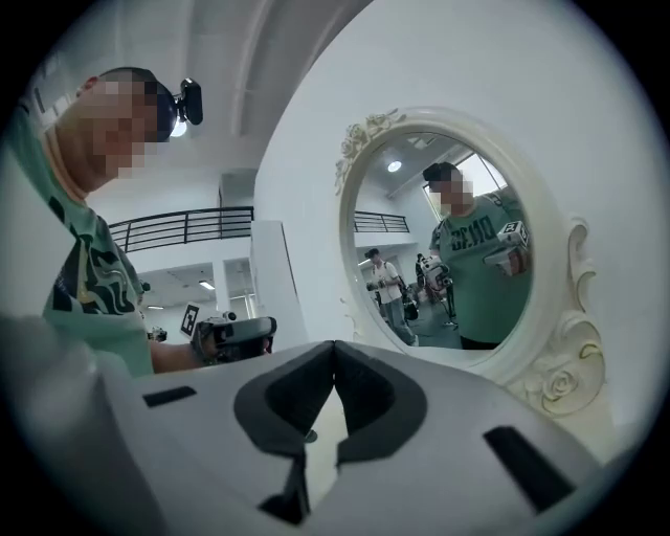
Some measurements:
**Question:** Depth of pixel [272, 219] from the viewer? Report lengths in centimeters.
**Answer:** 154.5

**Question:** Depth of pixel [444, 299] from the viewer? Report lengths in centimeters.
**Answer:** 29.3

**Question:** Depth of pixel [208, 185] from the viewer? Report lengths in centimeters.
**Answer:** 325.7

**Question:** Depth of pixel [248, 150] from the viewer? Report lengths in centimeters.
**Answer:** 325.2

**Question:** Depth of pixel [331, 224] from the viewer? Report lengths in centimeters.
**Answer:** 57.2

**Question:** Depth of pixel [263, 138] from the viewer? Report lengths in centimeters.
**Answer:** 329.9

